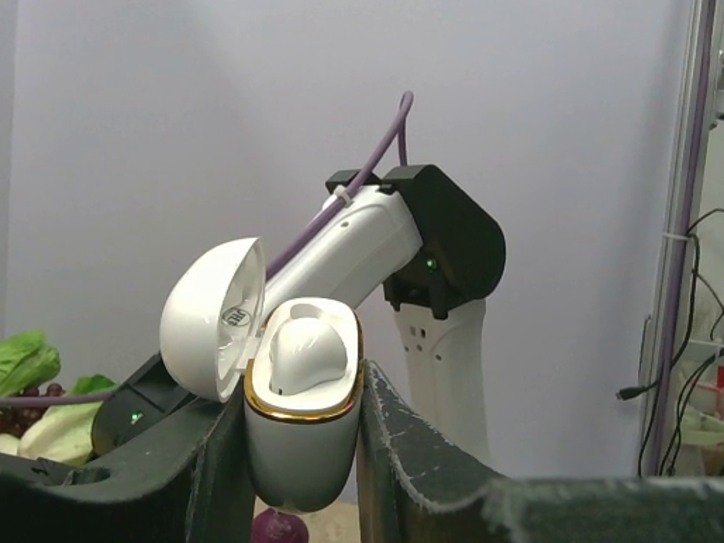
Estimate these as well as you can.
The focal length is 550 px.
(1) Under 700 mm from the camera, point <95, 336>? Answer yes or no.
Solution: no
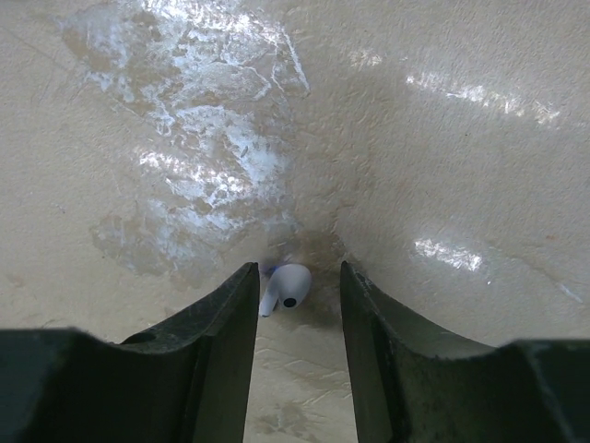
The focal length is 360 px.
(2) Under 60 mm from the camera, point <232, 136>? Answer yes or no.
Solution: no
